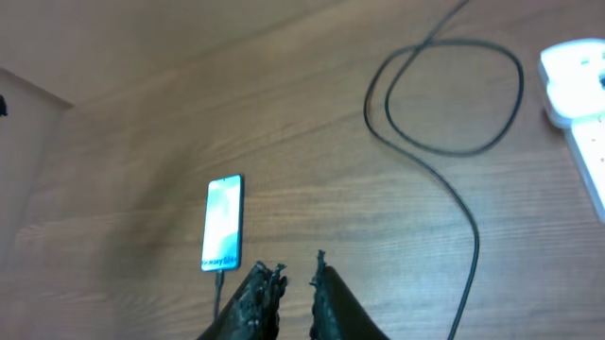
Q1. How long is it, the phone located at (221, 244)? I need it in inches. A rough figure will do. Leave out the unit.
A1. 6

